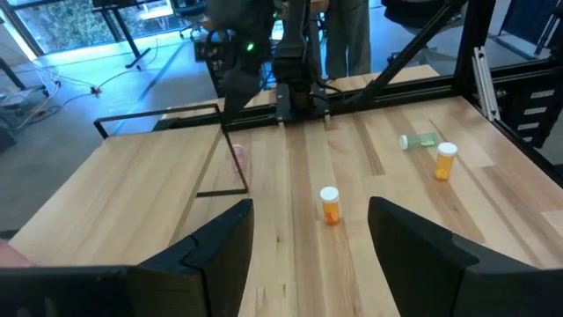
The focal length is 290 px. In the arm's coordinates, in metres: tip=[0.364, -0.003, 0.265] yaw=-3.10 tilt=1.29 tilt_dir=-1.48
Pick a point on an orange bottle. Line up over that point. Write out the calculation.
Orange bottle: pixel (329, 192)
Spot straight below the gripper: below the image
Offset right in the image ≈ 0.019 m
Offset up in the image ≈ 0.224 m
Image right, in the arm's axes = (cos(yaw), sin(yaw)) = (cos(-3.10), sin(-3.10)) = (-0.999, -0.042)
Image up, in the arm's axes = (-sin(yaw), cos(yaw)) = (0.042, -0.999)
Move = offset right × image right + offset up × image up = 0.019 × (-0.999, -0.042) + 0.224 × (0.042, -0.999) = (-0.010, -0.225) m
Goal = tip + move = (0.364, -0.003) + (-0.010, -0.225) = (0.354, -0.228) m
Distance to move = √((-0.010)² + (-0.225)²) = 0.225 m
Lined up to begin with (within 0.02 m)? 0.225 ≥ 0.02, so no
